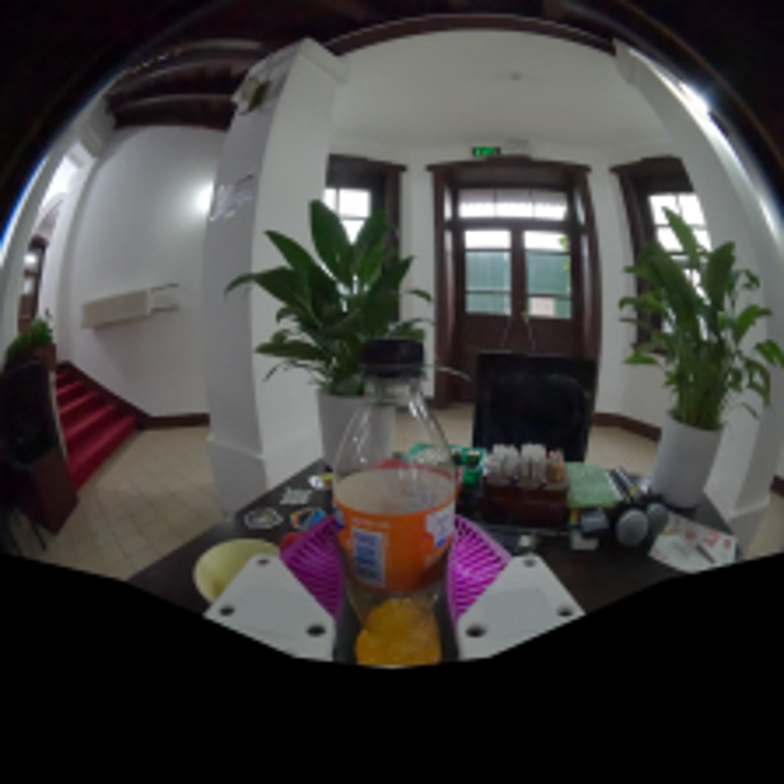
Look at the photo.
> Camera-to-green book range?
43.4 cm.
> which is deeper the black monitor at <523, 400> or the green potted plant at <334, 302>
The black monitor.
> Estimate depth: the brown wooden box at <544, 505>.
41.9 cm.
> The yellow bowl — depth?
23.6 cm.
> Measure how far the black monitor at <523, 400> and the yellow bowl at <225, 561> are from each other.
92.1 cm.
